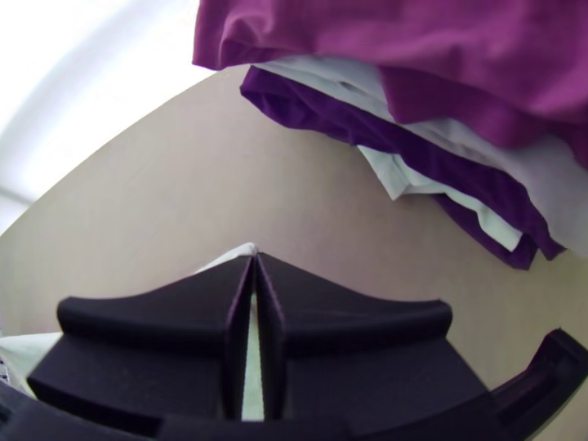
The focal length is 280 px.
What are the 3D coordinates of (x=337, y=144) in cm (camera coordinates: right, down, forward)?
(4.3, -7.1, 25.8)

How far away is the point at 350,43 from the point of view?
10.1 cm

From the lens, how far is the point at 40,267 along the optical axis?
1.191ft

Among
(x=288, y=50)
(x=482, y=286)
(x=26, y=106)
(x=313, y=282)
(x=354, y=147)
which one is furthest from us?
(x=26, y=106)

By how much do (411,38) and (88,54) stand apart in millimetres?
433

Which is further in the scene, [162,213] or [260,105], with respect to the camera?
[162,213]

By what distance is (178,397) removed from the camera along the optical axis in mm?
31

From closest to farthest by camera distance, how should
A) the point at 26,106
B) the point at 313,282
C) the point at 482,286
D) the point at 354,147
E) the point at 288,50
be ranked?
the point at 313,282, the point at 288,50, the point at 482,286, the point at 354,147, the point at 26,106

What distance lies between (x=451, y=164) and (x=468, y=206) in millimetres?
60

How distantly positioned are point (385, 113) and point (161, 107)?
1.072 ft

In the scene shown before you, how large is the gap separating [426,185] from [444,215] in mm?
39

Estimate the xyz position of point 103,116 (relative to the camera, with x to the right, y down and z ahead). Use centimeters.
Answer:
(-33.7, -18.0, 39.0)

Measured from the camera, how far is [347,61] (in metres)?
0.126

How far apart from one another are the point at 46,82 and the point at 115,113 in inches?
5.73

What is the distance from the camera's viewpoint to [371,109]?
0.150 meters

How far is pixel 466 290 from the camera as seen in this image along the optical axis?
199 mm

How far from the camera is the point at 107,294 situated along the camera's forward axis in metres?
0.299

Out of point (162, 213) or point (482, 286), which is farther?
point (162, 213)

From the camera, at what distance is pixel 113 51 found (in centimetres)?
29.6

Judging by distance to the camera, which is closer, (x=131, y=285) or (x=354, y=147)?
(x=354, y=147)

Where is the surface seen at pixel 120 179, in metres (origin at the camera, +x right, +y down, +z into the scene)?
(-0.241, -0.053, 0.335)

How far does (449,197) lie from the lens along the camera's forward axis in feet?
0.673

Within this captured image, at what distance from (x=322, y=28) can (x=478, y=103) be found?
7.6 cm
